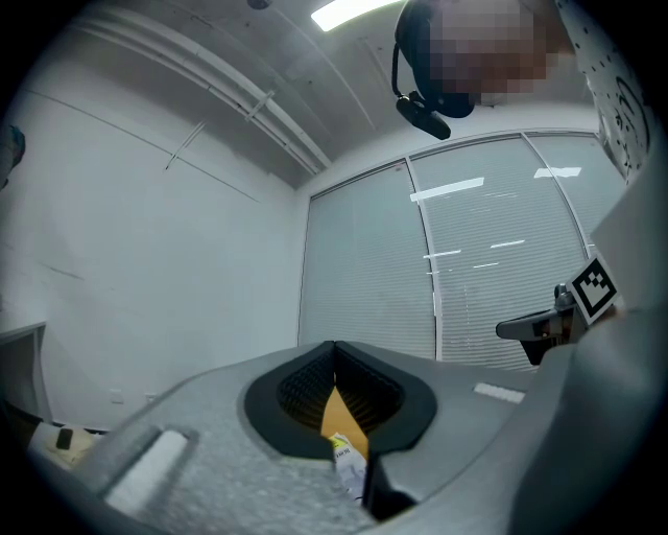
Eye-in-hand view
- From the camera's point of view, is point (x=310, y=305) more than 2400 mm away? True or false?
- False
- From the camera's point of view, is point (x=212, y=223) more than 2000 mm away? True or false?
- False
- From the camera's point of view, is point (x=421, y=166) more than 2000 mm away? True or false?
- False
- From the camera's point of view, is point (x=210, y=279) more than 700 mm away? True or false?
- True
